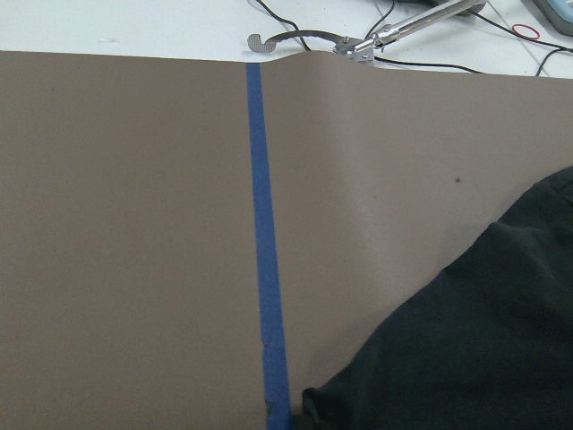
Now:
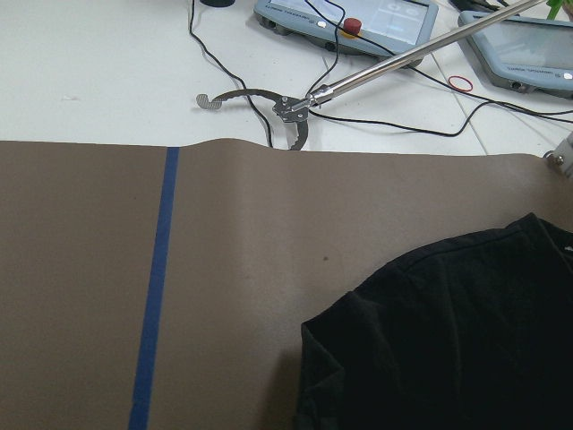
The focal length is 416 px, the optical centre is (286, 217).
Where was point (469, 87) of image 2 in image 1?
[535, 35]
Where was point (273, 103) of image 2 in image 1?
[333, 44]
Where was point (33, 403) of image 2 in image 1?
[132, 343]
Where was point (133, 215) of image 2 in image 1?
[221, 131]
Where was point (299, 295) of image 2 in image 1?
[437, 219]
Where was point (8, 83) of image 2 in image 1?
[38, 25]
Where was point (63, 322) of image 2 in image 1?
[155, 247]
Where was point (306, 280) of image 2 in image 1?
[442, 203]
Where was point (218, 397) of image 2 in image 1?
[367, 335]
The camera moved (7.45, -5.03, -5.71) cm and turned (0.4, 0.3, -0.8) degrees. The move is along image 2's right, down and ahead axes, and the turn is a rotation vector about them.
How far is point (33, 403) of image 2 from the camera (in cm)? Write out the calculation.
Match in image 1: (132, 343)
Lens distortion: small
Corrected for the turn = (132, 343) rotated by (-0.4, -0.3, 0.8) degrees = (127, 344)
Parallax in x = 127 - 33 = 94 px
Pixels from centre = 127 - 286 = -159 px
Depth = (focal length * move right - pixels from centre * move ahead) / parallax = (416 * 7.45 - (-159) * (-5.71)) / 94 = (3099.2 - 907.89) / 94 = 2191.31 / 94 = 23.3 cm
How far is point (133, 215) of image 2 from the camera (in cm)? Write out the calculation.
Match in image 1: (221, 131)
Lens distortion: small
Corrected for the turn = (221, 131) rotated by (-0.4, -0.3, 0.8) degrees = (220, 133)
Parallax in x = 220 - 133 = 87 px
Pixels from centre = 220 - 286 = -66 px
Depth = (focal length * move right - pixels from centre * move ahead) / parallax = (416 * 7.45 - (-66) * (-5.71)) / 87 = (3099.2 - 376.86) / 87 = 2722.34 / 87 = 31.3 cm
